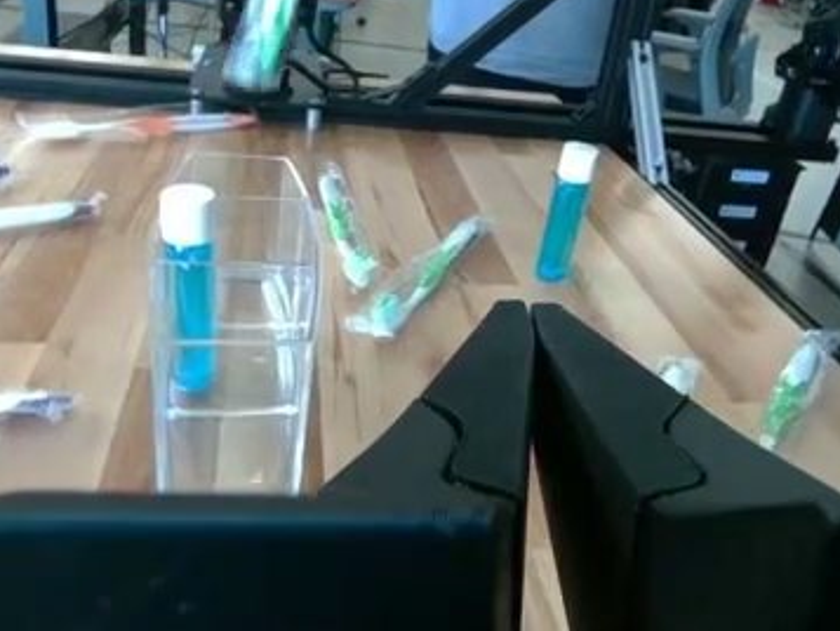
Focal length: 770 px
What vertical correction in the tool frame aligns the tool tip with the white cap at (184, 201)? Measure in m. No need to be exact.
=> down: 0.06 meters
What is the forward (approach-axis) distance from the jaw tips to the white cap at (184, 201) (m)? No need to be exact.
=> 0.24 meters
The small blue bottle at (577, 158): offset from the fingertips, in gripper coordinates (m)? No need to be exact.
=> right: 0.07 meters; down: 0.09 meters; forward: 0.41 meters
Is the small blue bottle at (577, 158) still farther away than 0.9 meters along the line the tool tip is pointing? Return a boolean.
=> false
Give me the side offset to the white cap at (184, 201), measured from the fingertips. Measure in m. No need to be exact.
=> left: 0.14 meters
